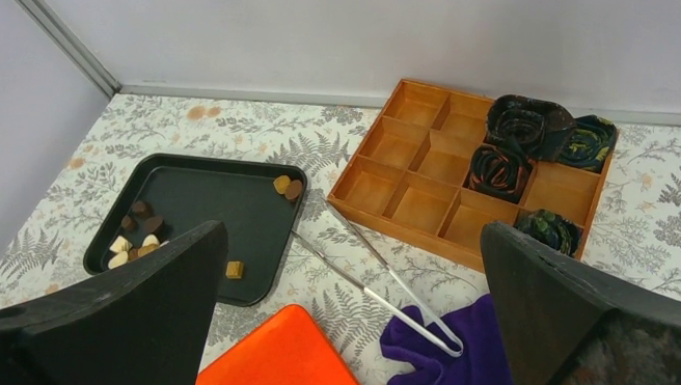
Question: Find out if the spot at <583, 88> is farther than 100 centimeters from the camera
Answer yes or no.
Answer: no

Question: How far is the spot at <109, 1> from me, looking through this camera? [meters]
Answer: The camera is separated from the spot at <109, 1> by 0.800 meters.

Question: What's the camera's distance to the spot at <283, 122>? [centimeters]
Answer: Seen from the camera, the spot at <283, 122> lies at a depth of 83.6 centimeters.

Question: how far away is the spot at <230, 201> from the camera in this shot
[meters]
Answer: The spot at <230, 201> is at a depth of 0.767 meters.

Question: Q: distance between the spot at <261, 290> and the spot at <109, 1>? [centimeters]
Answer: distance from the spot at <261, 290> to the spot at <109, 1> is roughly 58.5 centimeters

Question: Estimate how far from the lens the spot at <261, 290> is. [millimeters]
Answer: The camera sees the spot at <261, 290> at a depth of 667 millimeters.

